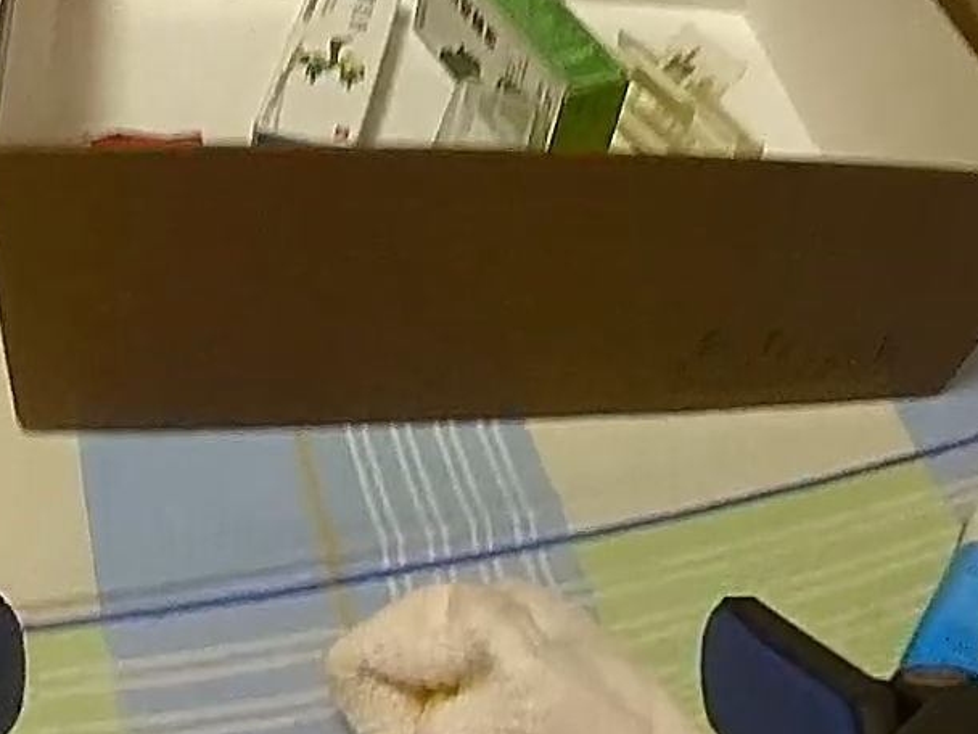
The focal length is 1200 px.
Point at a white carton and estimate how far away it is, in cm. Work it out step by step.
Pixel: (335, 55)
Edges: (288, 40), (381, 70)
Size in pixels = √((381 − 288)² + (70 − 40)²) = 98 px
True size ≈ 4.0 cm
Depth = focal length × true size ÷ size in pixels = 1200 × 4.0 ÷ 98 = 49.0 cm
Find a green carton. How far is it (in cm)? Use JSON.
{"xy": [520, 39], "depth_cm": 45.0}
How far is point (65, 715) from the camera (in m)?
0.314
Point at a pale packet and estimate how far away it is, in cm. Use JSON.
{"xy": [689, 95], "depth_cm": 45.9}
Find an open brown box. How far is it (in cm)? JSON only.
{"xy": [496, 313], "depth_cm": 35.3}
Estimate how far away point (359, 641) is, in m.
0.293
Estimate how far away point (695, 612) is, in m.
0.359
